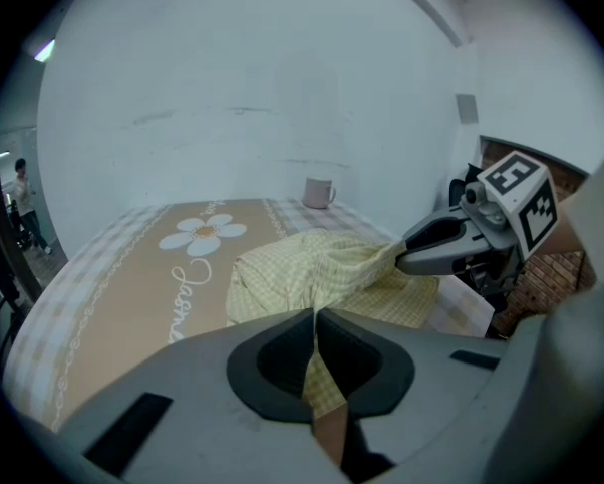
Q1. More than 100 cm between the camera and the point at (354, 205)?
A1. Nope

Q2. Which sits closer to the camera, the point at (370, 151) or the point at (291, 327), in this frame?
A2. point at (291, 327)

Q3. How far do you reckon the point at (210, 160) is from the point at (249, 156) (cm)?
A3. 12.3

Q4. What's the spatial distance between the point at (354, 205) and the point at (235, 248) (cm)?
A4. 57.1

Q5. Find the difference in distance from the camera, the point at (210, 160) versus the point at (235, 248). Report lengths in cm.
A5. 14.7

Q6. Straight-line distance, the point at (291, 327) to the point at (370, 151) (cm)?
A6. 70.2

